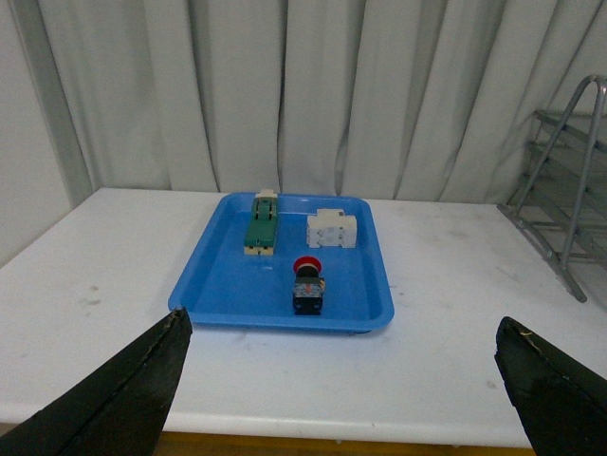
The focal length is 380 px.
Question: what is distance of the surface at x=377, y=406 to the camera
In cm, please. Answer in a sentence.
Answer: Along the camera's viewing axis, the surface at x=377, y=406 is 36.3 centimeters out.

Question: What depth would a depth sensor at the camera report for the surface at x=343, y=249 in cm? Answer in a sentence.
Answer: Looking through the camera, the surface at x=343, y=249 is about 58.9 centimeters away.

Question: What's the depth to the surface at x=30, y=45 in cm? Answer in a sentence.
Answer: Measured from the camera, the surface at x=30, y=45 is 57.3 centimeters away.

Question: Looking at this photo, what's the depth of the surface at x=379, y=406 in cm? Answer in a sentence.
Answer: From the lens, the surface at x=379, y=406 is about 36.3 centimeters away.

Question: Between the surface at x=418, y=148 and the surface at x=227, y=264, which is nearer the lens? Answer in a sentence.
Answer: Of the surface at x=418, y=148 and the surface at x=227, y=264, the one nearer the lens is the surface at x=227, y=264.

